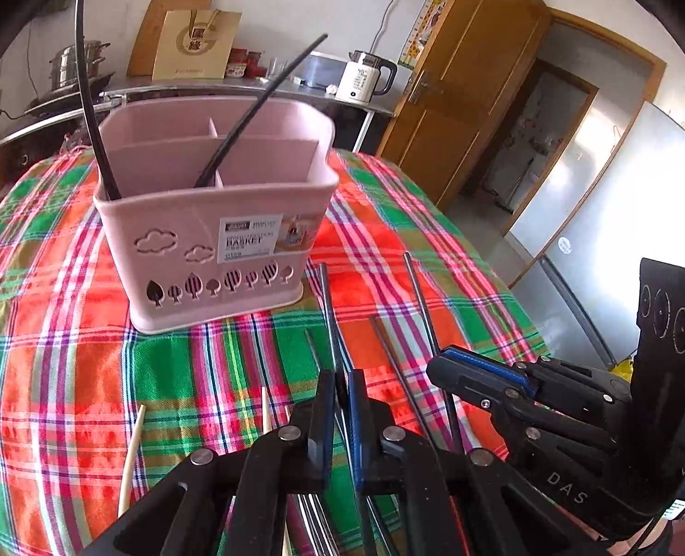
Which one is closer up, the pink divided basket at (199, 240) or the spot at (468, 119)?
It looks like the pink divided basket at (199, 240) is nearer.

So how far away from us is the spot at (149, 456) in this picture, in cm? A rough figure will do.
Roughly 11 cm from the viewpoint.

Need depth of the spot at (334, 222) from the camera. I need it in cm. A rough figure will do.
It's about 33 cm away.

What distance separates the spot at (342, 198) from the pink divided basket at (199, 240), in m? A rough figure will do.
I get 0.27 m.

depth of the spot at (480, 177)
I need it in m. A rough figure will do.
2.86 m from the camera.

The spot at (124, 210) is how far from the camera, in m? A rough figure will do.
It's 0.10 m away.

